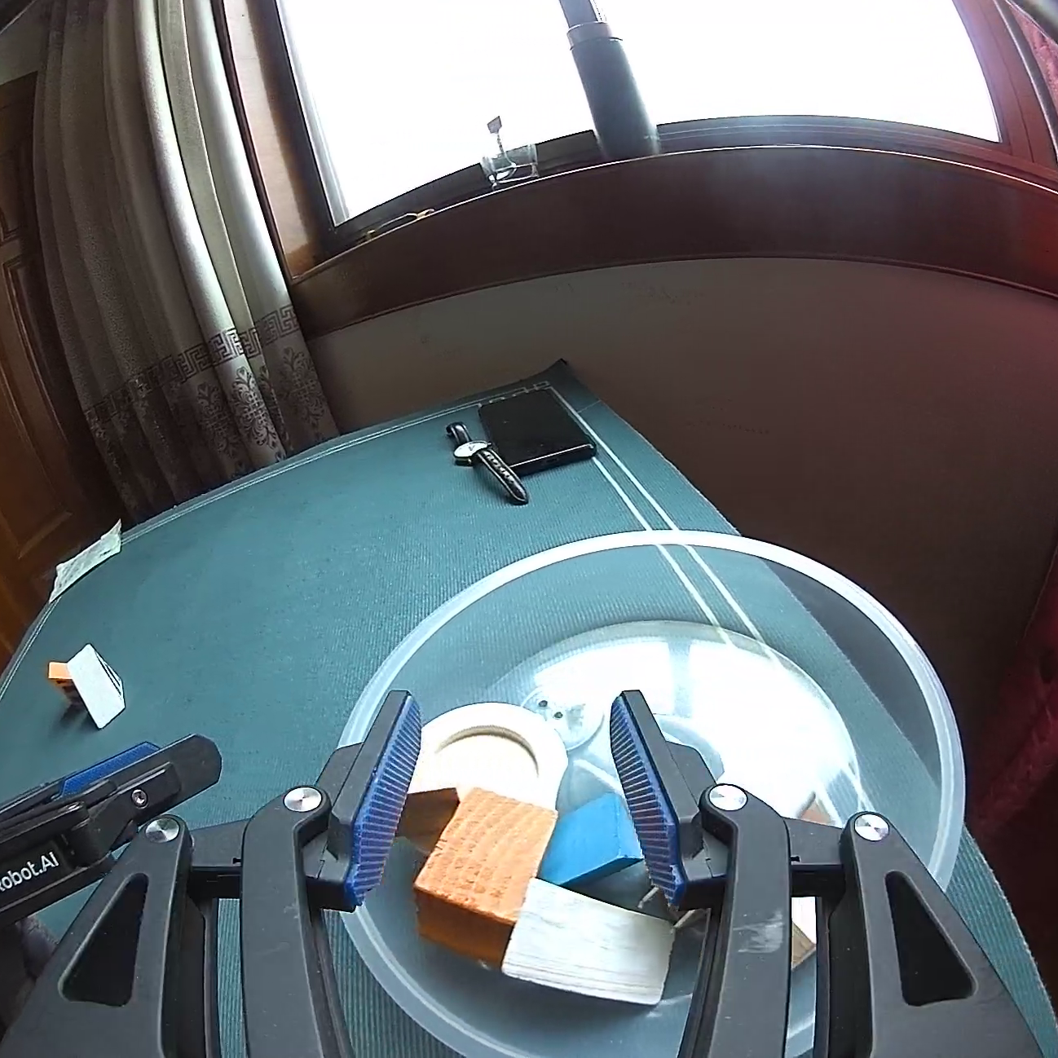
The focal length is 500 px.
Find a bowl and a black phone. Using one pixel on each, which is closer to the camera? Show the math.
Bowl: at (762, 662), depth ≈ 20.2 cm
Black phone: at (531, 430), depth ≈ 42.5 cm
Compare the depths: 20.2 < 42.5
Closer to the camera: bowl
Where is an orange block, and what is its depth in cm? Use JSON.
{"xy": [473, 883], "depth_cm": 11.9}
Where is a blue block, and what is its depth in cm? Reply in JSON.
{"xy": [595, 842], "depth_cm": 13.6}
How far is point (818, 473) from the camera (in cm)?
46.9
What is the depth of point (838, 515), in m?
0.481
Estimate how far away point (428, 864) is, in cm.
12.2
